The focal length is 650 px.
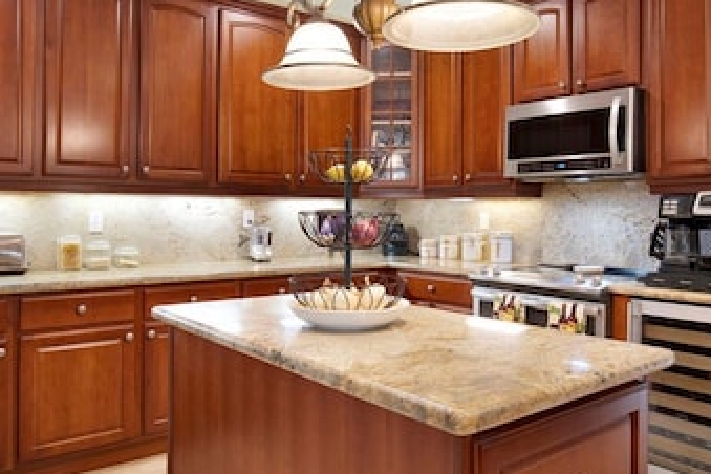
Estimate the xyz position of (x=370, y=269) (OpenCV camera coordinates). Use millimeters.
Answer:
(96, 215, 4279)

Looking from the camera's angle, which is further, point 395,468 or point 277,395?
point 277,395

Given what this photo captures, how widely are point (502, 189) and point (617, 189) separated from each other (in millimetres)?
644

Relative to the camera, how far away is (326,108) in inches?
171

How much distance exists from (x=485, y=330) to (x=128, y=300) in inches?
80.7

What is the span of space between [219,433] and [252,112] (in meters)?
2.59

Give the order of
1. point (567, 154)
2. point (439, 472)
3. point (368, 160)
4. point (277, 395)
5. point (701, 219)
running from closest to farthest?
1. point (439, 472)
2. point (277, 395)
3. point (368, 160)
4. point (701, 219)
5. point (567, 154)

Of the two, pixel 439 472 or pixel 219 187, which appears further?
pixel 219 187

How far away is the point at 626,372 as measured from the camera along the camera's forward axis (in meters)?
1.33

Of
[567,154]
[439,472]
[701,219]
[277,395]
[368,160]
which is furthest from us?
[567,154]

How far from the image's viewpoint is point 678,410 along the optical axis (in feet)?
9.11

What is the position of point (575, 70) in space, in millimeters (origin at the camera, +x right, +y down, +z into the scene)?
(1191, -901, 3546)

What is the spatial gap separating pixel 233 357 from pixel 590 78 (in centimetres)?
262

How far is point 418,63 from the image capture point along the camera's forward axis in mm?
4397

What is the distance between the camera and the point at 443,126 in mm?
4251

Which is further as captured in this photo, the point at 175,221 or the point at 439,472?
the point at 175,221

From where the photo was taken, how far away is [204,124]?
3.81m

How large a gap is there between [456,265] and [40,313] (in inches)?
92.3

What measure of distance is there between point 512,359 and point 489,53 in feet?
9.67

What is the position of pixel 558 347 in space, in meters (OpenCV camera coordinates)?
(0.48, 0.26, 1.54)

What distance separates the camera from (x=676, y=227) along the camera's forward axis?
2936 mm

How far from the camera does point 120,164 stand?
11.5ft

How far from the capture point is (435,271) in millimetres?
3891
